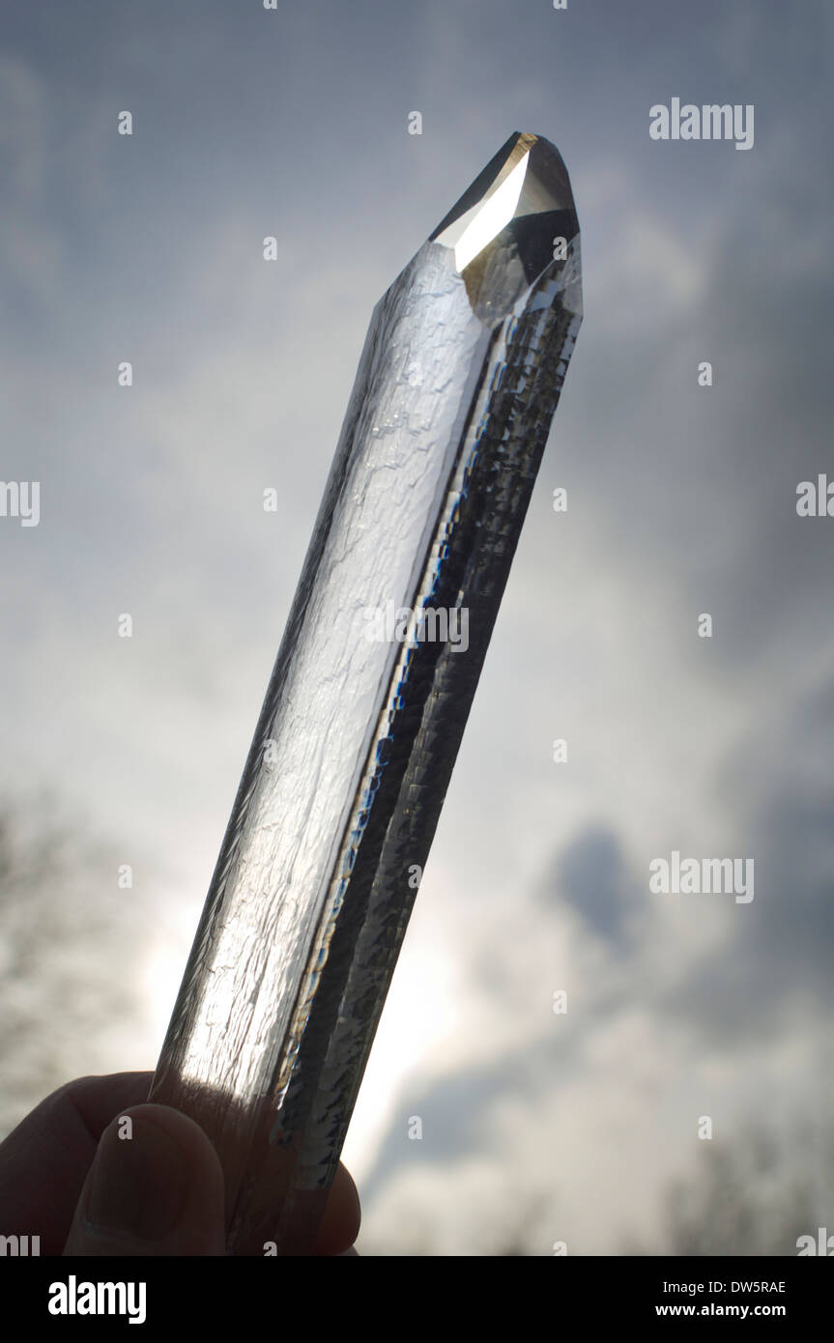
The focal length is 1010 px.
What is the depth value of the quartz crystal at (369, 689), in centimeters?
13.4 centimeters.
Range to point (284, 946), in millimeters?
138 millimeters.
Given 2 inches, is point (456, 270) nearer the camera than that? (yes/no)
No.
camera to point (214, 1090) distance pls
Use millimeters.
147 millimeters.
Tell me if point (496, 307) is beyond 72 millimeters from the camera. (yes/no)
Yes.
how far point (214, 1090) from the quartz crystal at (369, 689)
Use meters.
0.064 meters.
